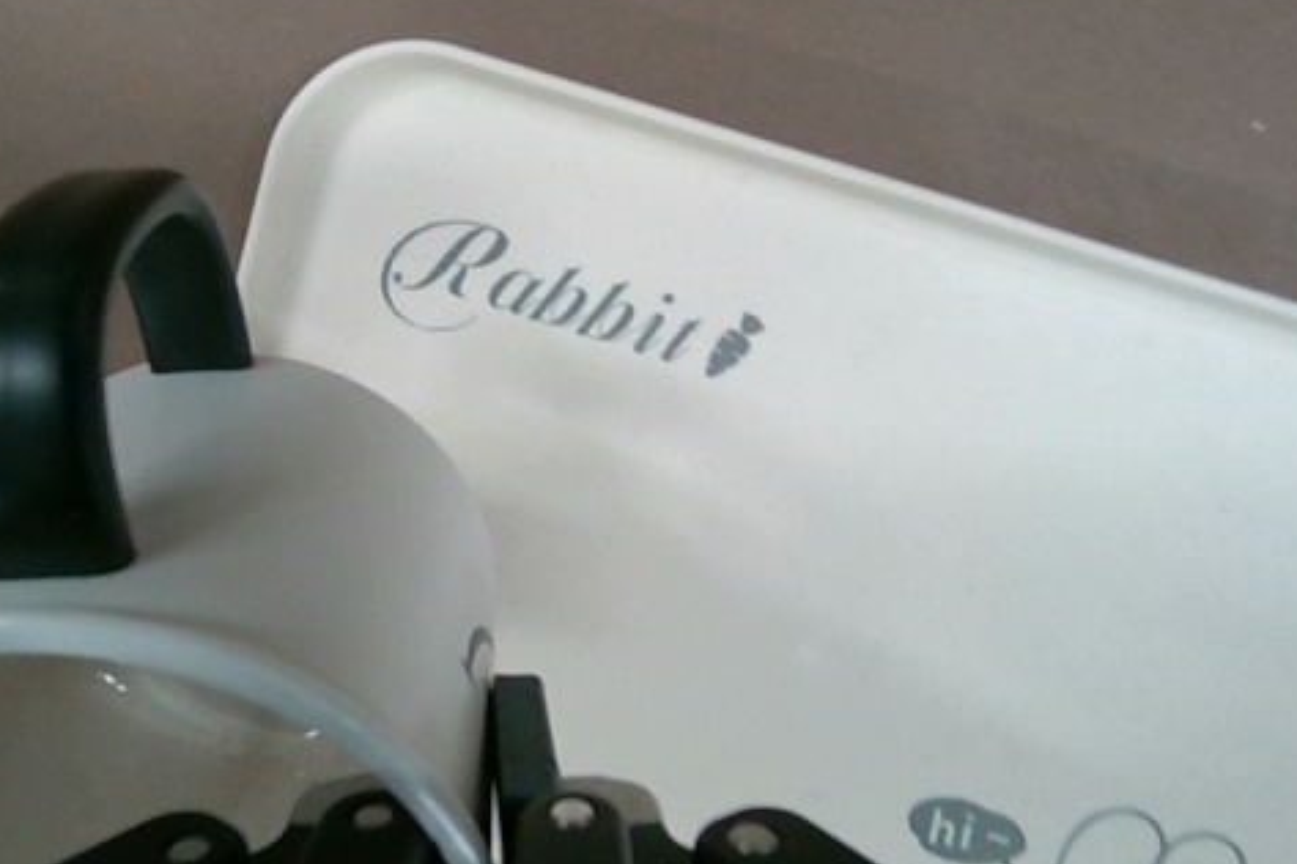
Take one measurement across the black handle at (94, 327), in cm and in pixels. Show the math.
True size ≈ 4.2 cm
Edges: (87, 175), (106, 572)
Size in the image = √((106 - 87)² + (572 - 175)²) = 397 px
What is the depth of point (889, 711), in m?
0.248
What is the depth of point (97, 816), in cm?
17.9
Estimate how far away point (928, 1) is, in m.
0.228
